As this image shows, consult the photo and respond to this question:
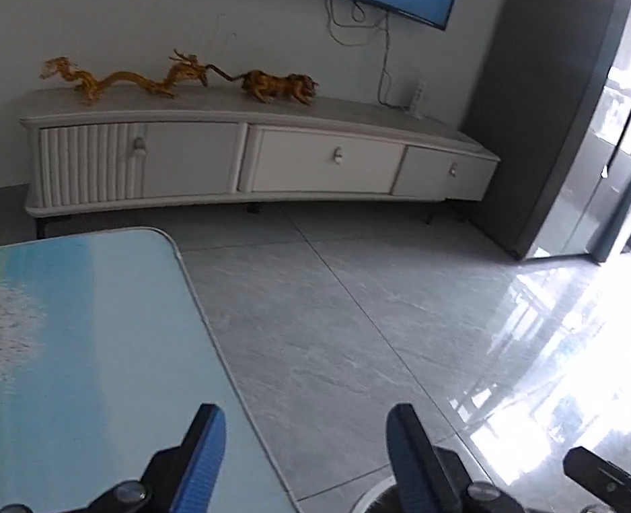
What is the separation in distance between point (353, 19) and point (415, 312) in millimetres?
1073

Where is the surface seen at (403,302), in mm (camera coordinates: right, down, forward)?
(269, 138, 1242)

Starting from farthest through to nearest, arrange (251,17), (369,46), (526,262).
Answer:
(526,262) > (369,46) > (251,17)

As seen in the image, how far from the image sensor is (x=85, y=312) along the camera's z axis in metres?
0.30

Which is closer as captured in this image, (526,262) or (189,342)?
(189,342)

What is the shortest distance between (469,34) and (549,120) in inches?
21.12

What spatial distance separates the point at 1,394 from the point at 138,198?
37.79 inches

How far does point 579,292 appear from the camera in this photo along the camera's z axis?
1.72 metres

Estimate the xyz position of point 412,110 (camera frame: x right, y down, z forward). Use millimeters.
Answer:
(414, -636, 1679)

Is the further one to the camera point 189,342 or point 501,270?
point 501,270

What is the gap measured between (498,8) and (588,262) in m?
1.54

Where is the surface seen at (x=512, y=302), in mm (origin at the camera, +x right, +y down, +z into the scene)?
(746, 159, 1435)

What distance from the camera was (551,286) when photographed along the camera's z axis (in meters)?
1.66

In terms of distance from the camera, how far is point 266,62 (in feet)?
4.31

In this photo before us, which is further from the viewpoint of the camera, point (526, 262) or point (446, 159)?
point (526, 262)

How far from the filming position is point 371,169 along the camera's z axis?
1444 mm

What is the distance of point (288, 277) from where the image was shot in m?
1.19

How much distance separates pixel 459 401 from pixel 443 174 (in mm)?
972

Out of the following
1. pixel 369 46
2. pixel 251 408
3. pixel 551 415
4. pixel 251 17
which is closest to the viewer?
pixel 251 408

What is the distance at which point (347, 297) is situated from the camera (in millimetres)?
1184

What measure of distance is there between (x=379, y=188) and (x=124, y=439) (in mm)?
1394

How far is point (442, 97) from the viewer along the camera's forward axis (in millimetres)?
1778

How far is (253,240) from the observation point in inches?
51.73
